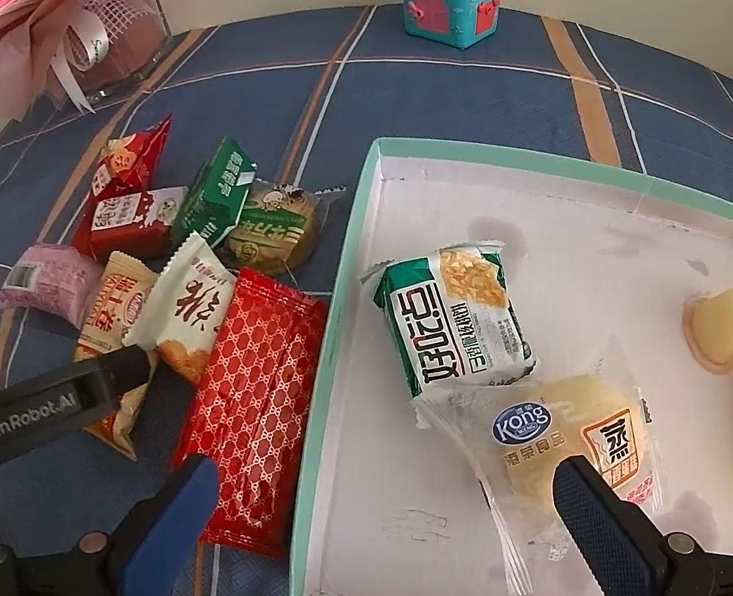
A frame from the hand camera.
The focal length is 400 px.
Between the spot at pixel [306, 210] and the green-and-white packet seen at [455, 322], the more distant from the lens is the spot at pixel [306, 210].
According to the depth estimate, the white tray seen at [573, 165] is 19.7 cm from the camera.
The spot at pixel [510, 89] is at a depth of 26.9 cm.
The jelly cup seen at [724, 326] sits 14.5 cm from the camera.
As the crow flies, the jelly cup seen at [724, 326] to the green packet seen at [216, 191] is 27.2 cm.
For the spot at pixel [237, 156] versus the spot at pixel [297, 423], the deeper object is the spot at pixel [237, 156].
